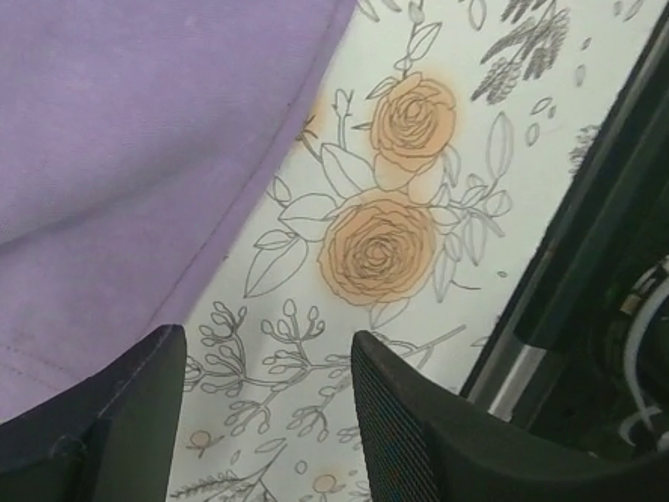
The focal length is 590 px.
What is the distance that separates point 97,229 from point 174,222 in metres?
0.022

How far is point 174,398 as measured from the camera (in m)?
0.131

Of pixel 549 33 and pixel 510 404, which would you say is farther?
pixel 510 404

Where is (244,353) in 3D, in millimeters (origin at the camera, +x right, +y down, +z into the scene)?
(-30, 34, 192)

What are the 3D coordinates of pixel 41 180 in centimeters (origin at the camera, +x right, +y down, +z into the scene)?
(-7.9, -1.9, 15.2)

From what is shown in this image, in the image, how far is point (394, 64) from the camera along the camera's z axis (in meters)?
0.169

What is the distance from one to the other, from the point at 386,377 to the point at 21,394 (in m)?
0.129

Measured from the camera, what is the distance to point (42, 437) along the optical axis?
0.242 ft

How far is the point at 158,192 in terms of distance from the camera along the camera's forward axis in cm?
16.3

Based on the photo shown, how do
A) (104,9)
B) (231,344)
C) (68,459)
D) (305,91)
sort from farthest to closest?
(231,344), (305,91), (104,9), (68,459)

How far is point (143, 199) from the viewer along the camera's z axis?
0.163 meters

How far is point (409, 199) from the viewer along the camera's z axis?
7.38 inches

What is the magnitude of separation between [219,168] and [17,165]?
54 millimetres

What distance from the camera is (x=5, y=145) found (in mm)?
147

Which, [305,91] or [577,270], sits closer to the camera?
[305,91]

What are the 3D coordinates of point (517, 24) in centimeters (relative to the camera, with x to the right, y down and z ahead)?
(5.2, -6.4, 17.6)

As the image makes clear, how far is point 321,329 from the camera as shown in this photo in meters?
0.197

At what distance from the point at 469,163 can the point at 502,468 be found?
5.37 inches

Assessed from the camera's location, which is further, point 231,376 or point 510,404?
point 510,404

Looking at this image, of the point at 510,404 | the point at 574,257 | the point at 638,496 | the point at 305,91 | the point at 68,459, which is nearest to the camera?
the point at 638,496

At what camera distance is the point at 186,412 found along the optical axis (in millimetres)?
195

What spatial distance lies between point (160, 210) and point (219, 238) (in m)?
0.019

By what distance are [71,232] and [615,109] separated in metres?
0.172
